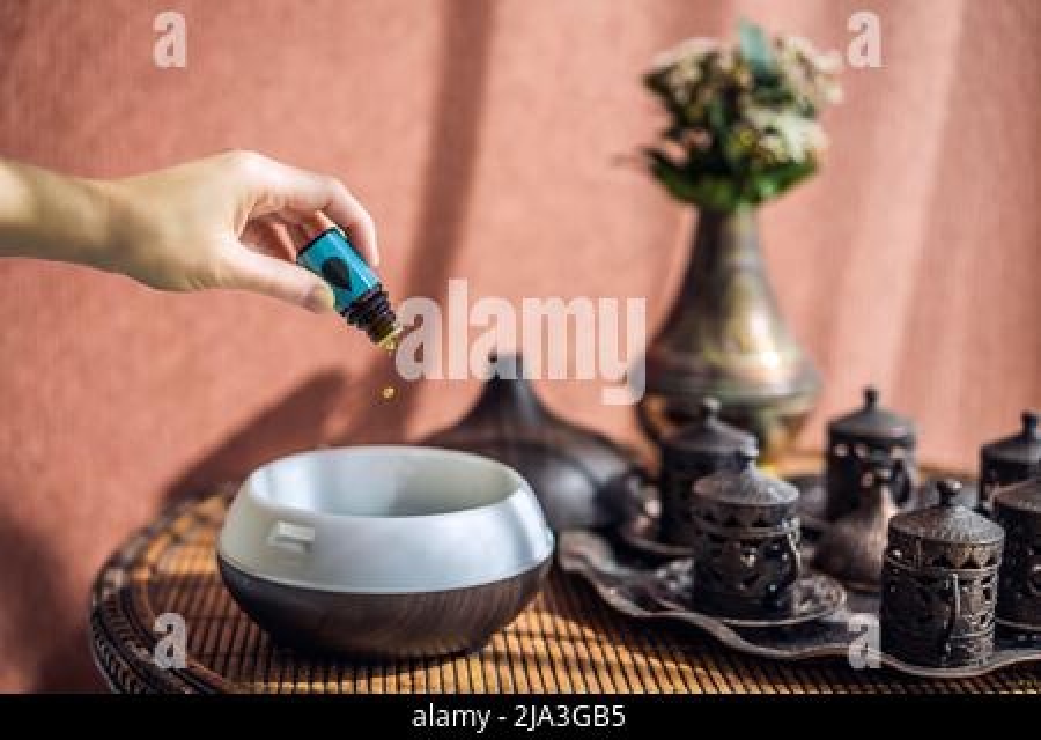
How long is it, the aroma diffuser? 16.7 centimetres
Could you tell me how far apart the aroma diffuser located at (385, 549) and the metal vase located at (729, 343) really are? 39.5 centimetres
How far from the camera would you say the metal vase is? 127.7 centimetres
